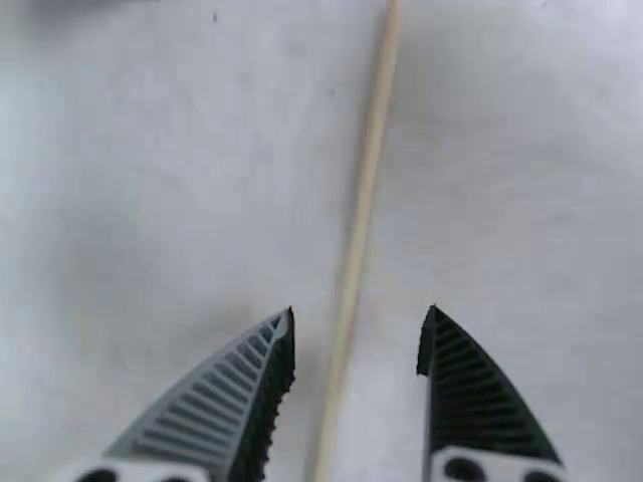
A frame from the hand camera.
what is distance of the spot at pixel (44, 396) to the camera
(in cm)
Its depth is about 17.6 centimetres.

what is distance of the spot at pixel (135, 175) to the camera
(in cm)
Its depth is about 15.6 centimetres.

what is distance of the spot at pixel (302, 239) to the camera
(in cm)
Its depth is about 15.3 centimetres.

